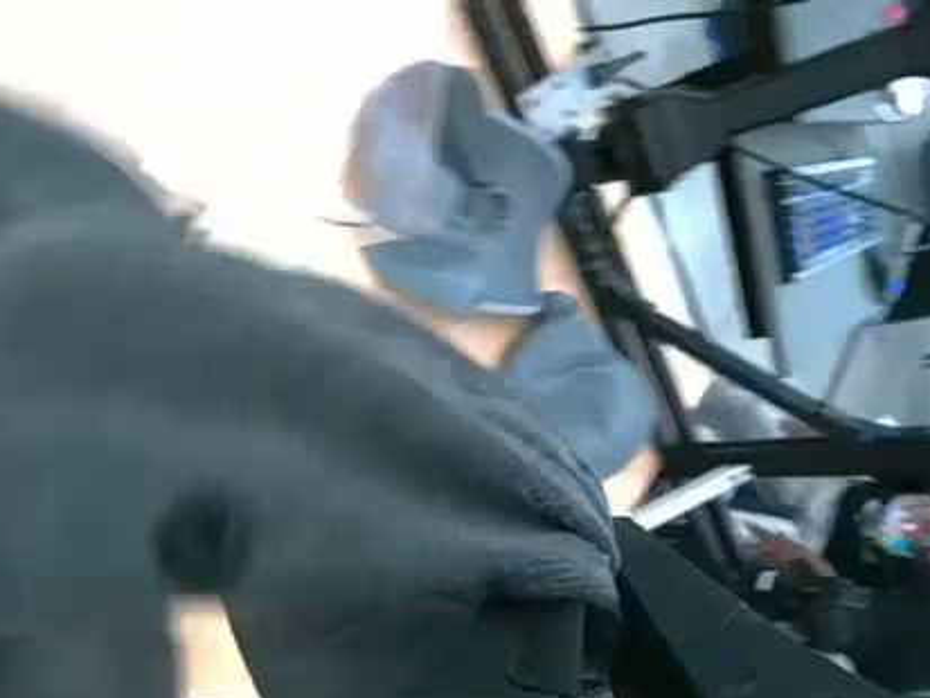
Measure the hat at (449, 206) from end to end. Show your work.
True size ≈ 17.9 cm
Edges: (428, 302), (477, 85)
Size in pixels = √((477 - 428)² + (302 - 85)²) = 222 px
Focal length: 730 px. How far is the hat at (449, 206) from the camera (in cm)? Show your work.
Distance from the camera = focal length · true size / size in pixels = 730 · 17.9 / 222 = 58.9 cm
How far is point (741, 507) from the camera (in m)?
1.857
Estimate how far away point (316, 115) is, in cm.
53.5
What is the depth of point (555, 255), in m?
0.748
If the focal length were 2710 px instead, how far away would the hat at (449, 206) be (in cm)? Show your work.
Distance from the camera = focal length · true size / size in pixels = 2710 · 17.9 / 222 = 218.5 cm
